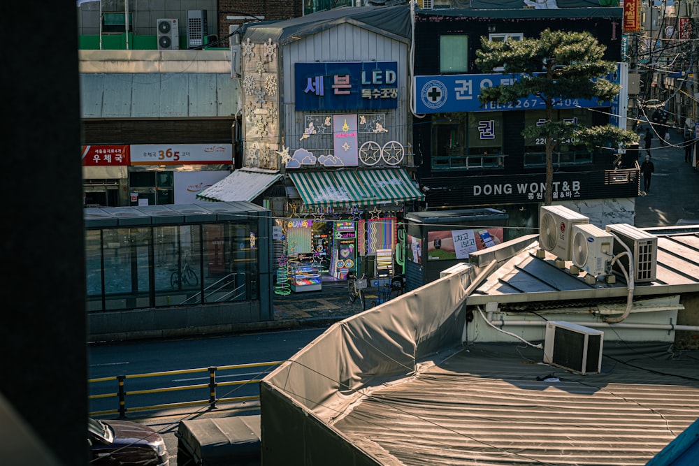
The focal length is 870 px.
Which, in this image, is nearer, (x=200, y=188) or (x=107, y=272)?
(x=107, y=272)

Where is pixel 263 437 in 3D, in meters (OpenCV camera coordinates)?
(-0.81, 1.93, 8.23)

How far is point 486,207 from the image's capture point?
3350 cm

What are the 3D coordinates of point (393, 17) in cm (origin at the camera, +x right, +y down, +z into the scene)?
(159, -784, 3180)

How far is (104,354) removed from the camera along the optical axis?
22.5m

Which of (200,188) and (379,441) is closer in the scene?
(379,441)

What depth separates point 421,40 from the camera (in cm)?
3197

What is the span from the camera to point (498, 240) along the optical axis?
28.1m

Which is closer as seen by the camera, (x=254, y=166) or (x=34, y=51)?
(x=34, y=51)

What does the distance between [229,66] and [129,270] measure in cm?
1550

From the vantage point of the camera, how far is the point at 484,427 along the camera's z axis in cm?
859

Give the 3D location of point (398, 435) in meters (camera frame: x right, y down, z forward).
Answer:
(0.47, 1.93, 8.30)

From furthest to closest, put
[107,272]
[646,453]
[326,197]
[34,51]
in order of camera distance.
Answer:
[326,197] > [107,272] > [646,453] > [34,51]

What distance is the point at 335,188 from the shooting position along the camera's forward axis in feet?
101

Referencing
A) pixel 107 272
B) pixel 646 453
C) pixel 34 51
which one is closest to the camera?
pixel 34 51

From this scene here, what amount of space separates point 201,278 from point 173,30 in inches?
832

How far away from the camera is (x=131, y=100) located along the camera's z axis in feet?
116

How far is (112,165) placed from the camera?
1364 inches

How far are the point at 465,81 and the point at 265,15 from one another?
49.1 feet

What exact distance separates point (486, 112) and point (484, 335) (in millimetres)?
22002

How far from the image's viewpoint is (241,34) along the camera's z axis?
34.6 m

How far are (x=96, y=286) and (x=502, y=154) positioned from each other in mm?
16514

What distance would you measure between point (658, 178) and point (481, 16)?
19.1 meters
